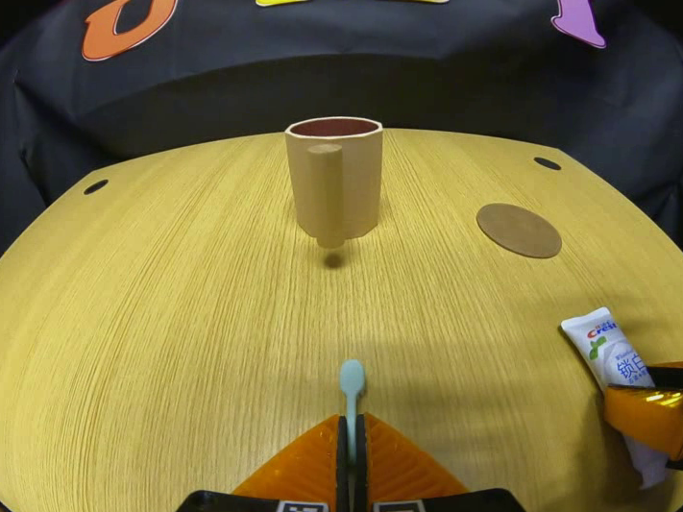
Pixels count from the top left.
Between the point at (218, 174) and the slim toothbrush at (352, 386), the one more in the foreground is the slim toothbrush at (352, 386).
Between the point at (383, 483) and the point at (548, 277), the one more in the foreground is the point at (383, 483).
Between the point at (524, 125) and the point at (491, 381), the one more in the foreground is the point at (491, 381).
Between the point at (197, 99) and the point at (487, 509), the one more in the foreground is the point at (487, 509).
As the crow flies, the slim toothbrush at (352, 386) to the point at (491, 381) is 87 millimeters.
